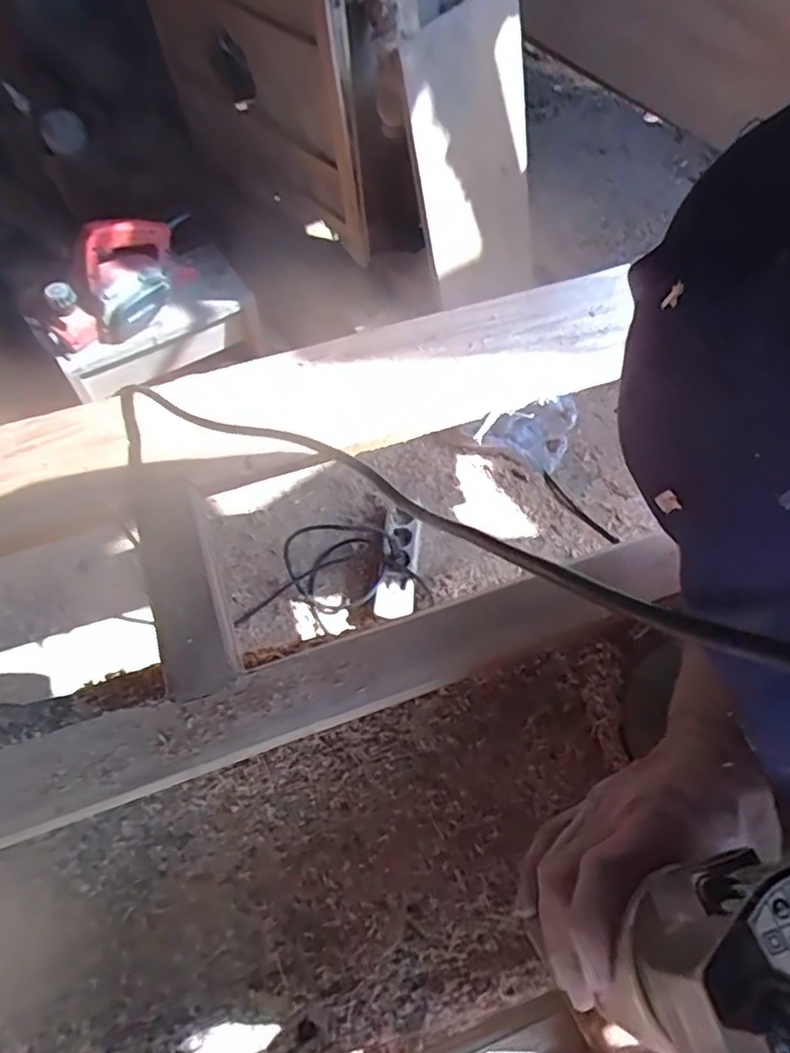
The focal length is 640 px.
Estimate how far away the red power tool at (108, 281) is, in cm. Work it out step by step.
Edge pixels: (186, 216), (54, 355)
Real size across the line of sight ~ 32.8 cm
Size in pixels = sqrt((186 - 54)**2 + (355 - 216)**2) = 192 px
Distance from the camera = focal length * real size / size in pixels = 640 * 32.8 / 192 = 109.3 cm
